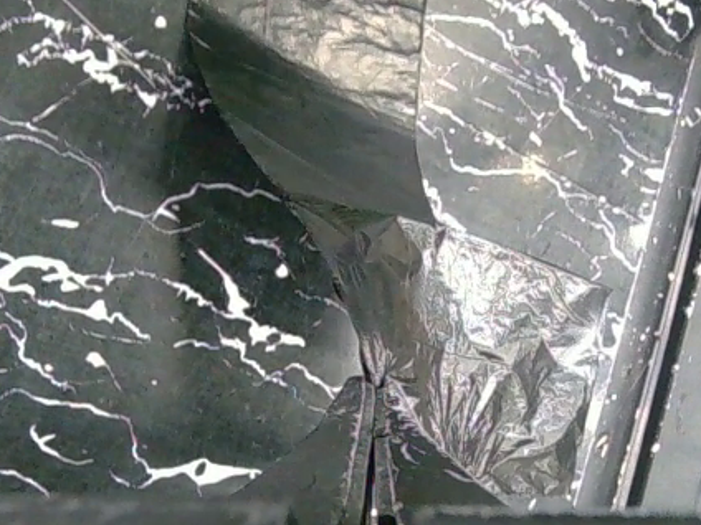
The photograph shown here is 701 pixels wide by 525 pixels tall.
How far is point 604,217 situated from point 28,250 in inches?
11.78

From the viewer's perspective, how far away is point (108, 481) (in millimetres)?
272

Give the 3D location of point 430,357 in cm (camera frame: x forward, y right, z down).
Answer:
(16.8, 2.1, 2.5)

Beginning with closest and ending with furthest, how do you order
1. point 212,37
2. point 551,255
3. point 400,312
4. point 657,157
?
point 400,312
point 212,37
point 551,255
point 657,157

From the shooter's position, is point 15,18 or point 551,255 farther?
point 551,255

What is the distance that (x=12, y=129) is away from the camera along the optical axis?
28.1 centimetres

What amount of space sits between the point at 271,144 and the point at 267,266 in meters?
0.058

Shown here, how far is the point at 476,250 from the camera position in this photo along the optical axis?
0.606ft

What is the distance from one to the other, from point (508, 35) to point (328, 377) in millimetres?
216

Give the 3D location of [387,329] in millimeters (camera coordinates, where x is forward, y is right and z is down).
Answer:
(164, 10, 17)

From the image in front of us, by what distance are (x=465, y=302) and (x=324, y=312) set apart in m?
0.140

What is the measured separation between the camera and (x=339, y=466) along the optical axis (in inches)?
3.61

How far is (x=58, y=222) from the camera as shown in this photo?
281 millimetres

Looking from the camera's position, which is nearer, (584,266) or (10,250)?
(10,250)

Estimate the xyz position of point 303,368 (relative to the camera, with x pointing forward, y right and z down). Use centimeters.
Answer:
(30.5, -2.2, 5.1)

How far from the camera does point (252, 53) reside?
1.040 ft

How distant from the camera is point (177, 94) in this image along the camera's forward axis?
305 mm

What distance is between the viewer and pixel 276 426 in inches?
11.70

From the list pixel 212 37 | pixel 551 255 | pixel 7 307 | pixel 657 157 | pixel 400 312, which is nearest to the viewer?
pixel 400 312

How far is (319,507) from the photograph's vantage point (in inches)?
2.96

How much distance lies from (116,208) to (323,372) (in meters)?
0.119

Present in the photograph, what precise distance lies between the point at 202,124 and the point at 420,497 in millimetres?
257

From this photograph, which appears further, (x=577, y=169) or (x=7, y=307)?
(x=577, y=169)
